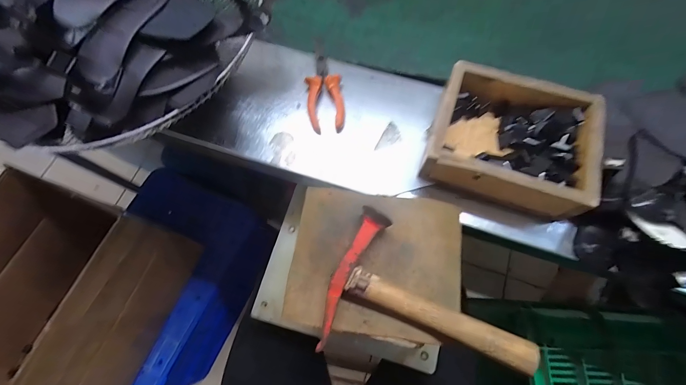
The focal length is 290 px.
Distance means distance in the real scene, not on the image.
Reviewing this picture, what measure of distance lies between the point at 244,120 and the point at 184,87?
0.084 m

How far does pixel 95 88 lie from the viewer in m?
0.330

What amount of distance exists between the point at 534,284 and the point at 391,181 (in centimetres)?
102.9

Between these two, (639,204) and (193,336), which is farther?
(193,336)

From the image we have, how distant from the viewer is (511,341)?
27.8cm

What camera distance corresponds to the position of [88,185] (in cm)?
108.6

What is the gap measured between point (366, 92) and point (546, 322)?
51.9 centimetres

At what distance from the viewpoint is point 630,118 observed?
0.390m

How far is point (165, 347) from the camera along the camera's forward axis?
2.538ft

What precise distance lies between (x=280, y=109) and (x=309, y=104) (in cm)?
4.9

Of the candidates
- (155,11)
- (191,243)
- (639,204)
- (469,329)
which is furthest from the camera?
(191,243)

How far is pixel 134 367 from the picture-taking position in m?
0.726

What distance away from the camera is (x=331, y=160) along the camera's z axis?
0.409 metres

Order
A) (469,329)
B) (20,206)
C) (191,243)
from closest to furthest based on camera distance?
(469,329)
(20,206)
(191,243)

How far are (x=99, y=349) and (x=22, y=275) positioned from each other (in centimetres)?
29.6

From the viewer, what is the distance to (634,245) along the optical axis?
12.57 inches

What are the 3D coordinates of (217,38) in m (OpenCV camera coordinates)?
(-0.164, -0.202, 0.382)

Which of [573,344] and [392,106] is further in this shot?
[573,344]

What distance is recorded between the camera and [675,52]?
49.1 cm

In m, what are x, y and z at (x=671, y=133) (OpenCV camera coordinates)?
(0.409, -0.074, 0.365)

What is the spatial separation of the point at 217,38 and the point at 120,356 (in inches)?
28.35

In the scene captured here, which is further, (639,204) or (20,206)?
(20,206)

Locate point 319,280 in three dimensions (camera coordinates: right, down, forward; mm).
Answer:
(-26, 95, 316)
